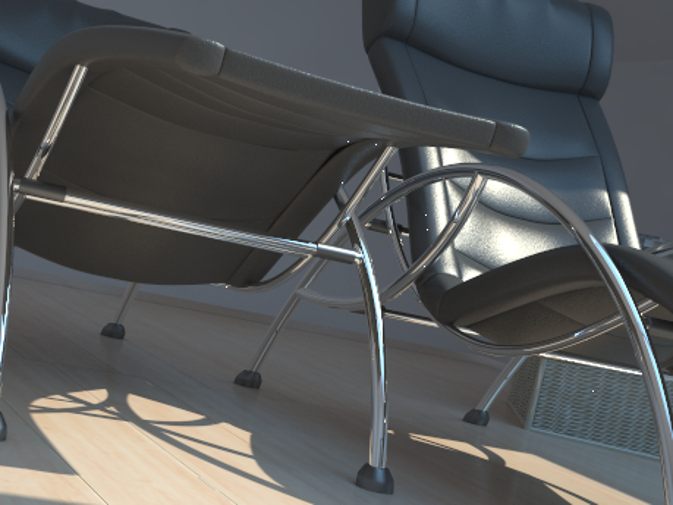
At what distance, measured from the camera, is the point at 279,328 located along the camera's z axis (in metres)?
3.47

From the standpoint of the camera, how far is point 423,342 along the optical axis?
6.33m

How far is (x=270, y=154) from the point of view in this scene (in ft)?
8.51

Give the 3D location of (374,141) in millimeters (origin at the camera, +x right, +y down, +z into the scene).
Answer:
(73, -214, 2539)

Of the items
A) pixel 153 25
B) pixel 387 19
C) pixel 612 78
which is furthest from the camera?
pixel 612 78

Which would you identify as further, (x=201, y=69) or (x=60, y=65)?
(x=60, y=65)

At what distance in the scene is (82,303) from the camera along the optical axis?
4.91 metres

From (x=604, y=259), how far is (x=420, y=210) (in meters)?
0.76

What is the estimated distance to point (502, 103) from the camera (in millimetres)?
3465

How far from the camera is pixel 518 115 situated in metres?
3.47

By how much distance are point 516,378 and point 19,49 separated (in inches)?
85.1

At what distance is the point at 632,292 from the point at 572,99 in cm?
120

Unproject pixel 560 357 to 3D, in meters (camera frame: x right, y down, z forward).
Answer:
(0.44, 0.21, 2.63)

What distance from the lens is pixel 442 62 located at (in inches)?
135

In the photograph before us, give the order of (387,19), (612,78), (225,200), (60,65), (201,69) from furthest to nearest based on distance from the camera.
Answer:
(612,78) → (387,19) → (225,200) → (60,65) → (201,69)

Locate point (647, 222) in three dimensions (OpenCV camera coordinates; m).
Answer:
(1.31, -0.13, 5.64)

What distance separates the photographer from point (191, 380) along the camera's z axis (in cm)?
341

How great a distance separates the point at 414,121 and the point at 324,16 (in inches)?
156

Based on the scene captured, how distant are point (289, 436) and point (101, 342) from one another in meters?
1.11

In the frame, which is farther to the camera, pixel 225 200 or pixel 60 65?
pixel 225 200

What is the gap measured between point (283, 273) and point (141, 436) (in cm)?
56

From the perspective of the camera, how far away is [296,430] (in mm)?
2977

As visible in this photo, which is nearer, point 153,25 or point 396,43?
point 396,43
